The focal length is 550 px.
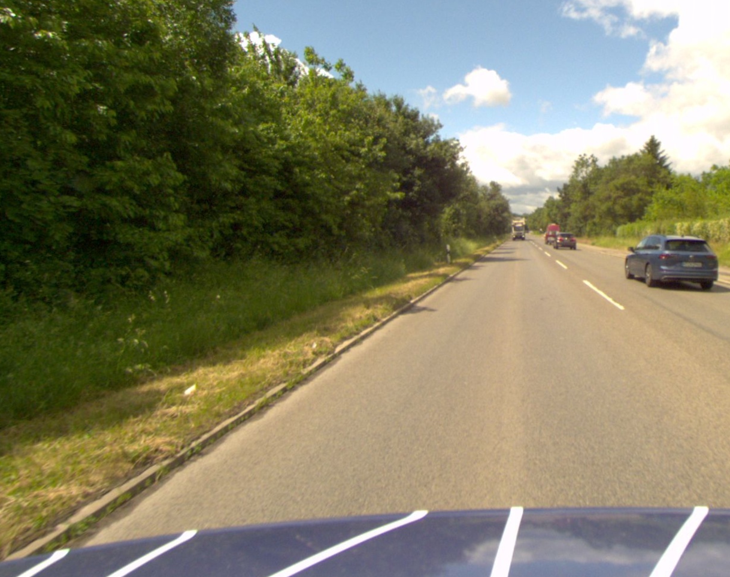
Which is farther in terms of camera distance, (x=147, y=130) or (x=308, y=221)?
(x=308, y=221)

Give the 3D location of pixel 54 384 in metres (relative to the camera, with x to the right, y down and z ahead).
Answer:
(-2.77, 0.87, 6.35)

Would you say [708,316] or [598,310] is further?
[598,310]

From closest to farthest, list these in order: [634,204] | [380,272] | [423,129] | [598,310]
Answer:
[598,310]
[380,272]
[423,129]
[634,204]

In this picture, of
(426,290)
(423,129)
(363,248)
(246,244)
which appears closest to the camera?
(426,290)

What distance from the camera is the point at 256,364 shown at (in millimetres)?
7694

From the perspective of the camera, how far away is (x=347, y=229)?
66.9 feet

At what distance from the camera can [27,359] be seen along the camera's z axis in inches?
307

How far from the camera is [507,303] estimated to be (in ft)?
40.2

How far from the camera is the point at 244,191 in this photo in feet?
49.3

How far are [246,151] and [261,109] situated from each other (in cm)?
340

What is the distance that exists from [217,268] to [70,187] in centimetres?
517

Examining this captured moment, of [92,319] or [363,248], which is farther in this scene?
[363,248]

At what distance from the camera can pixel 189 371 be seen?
8.22 meters

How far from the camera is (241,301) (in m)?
11.6

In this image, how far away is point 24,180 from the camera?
851cm

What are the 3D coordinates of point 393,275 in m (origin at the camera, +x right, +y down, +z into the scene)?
(1.15, -0.46, 19.45)

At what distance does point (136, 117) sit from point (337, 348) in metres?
5.20

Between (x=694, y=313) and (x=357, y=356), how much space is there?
6437mm

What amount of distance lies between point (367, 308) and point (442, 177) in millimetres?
20283

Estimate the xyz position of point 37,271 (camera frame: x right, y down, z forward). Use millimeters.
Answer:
(-4586, -334, 9812)

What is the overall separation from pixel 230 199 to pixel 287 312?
194 inches

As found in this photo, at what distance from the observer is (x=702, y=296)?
12134 millimetres
